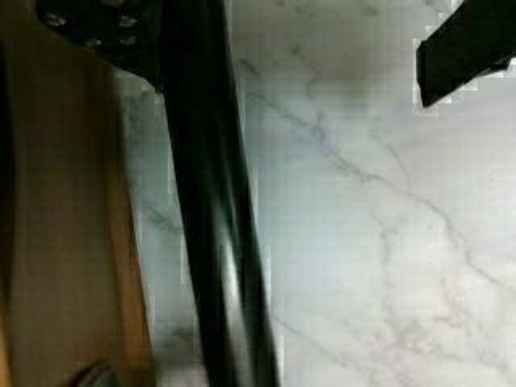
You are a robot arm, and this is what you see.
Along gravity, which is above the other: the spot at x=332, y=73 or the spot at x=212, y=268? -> The one that's higher is the spot at x=212, y=268.
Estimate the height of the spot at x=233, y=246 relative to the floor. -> Measured up from the floor, the spot at x=233, y=246 is at 8 centimeters.
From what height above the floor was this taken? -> The lens's height over the floor is 23 centimeters.
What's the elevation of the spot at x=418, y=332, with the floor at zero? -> Relative to the floor, the height of the spot at x=418, y=332 is 0 centimeters.
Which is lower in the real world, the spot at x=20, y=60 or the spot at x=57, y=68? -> Of the spot at x=20, y=60 and the spot at x=57, y=68, the spot at x=57, y=68 is lower.
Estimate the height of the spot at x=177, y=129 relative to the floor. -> Relative to the floor, the height of the spot at x=177, y=129 is 8 centimeters.
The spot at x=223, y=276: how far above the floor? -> Measured up from the floor, the spot at x=223, y=276 is at 8 centimeters.
